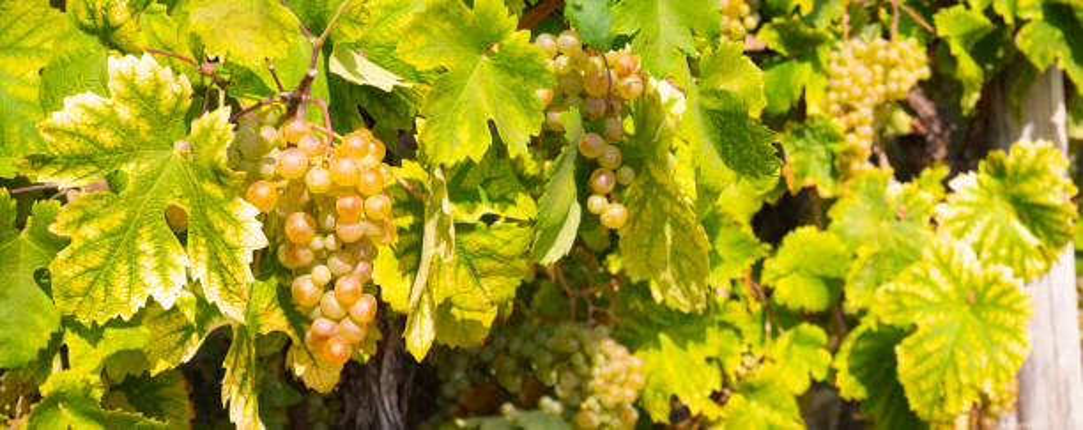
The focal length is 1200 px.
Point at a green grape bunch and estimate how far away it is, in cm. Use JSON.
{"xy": [322, 222], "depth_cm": 70.9}
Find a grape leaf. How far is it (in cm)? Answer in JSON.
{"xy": [137, 215], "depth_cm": 69.0}
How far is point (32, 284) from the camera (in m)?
0.785
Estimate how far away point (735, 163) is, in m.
0.790
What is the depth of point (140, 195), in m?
0.691
